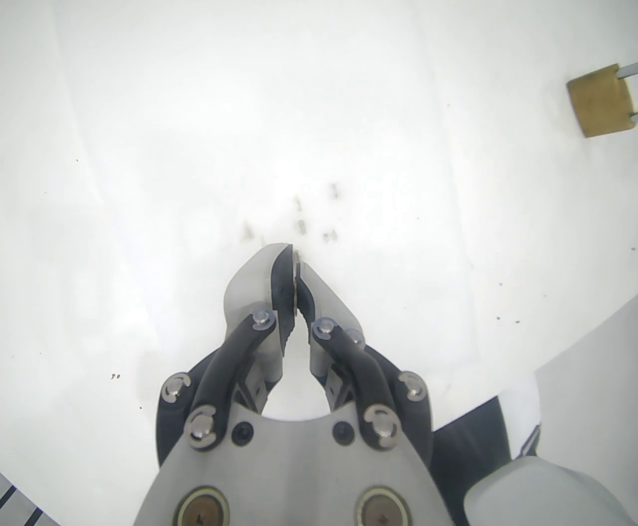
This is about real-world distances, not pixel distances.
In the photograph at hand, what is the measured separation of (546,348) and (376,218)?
0.20 metres

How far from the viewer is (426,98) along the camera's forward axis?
0.14m

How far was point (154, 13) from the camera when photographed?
0.375ft

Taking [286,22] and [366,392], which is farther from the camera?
[286,22]

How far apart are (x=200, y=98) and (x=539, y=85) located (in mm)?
223

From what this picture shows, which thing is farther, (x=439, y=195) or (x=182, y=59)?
(x=439, y=195)

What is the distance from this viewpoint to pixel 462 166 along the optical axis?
0.501 ft

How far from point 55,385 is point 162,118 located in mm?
194

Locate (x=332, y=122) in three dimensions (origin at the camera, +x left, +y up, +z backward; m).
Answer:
(-0.018, 0.084, -0.138)

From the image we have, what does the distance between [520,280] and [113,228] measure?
11.30 inches

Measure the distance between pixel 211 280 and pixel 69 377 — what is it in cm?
12.4

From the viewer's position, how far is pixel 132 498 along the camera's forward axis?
0.17 meters

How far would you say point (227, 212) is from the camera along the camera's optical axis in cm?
14.3

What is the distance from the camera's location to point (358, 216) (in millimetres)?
152

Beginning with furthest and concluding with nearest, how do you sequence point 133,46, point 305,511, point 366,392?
point 133,46 > point 366,392 > point 305,511

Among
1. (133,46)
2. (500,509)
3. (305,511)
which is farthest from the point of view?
(500,509)

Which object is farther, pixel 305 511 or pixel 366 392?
pixel 366 392

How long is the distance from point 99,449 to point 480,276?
0.31 metres

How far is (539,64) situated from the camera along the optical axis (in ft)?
0.47

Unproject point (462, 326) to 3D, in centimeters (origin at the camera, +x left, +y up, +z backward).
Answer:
(-12.5, -4.7, -18.0)

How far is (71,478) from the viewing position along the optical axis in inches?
6.53

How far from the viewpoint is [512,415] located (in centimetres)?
54.7

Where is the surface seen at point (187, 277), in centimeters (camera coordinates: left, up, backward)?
(7.1, -0.8, -14.8)
